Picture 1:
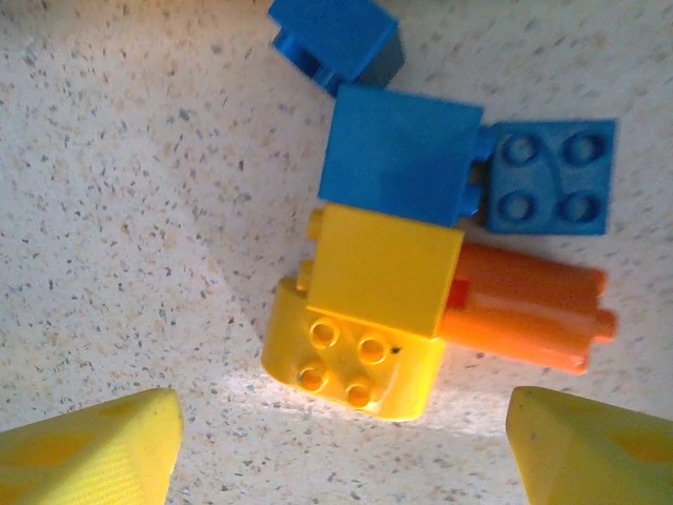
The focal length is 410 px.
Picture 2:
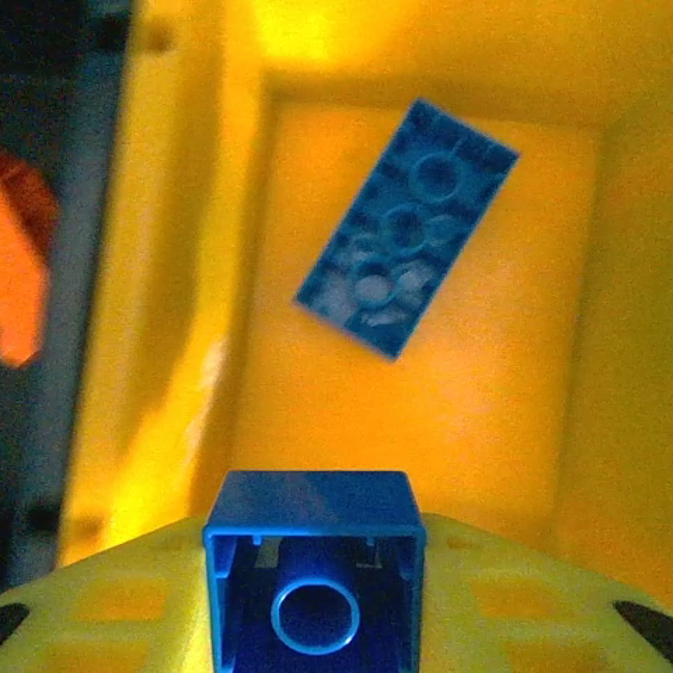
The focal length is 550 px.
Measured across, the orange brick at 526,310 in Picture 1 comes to 0.029 m.
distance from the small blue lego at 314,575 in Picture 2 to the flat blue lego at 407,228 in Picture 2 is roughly 0.094 m
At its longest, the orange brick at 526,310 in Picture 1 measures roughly 0.043 m.
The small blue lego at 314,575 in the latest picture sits 0.082 m from the camera.
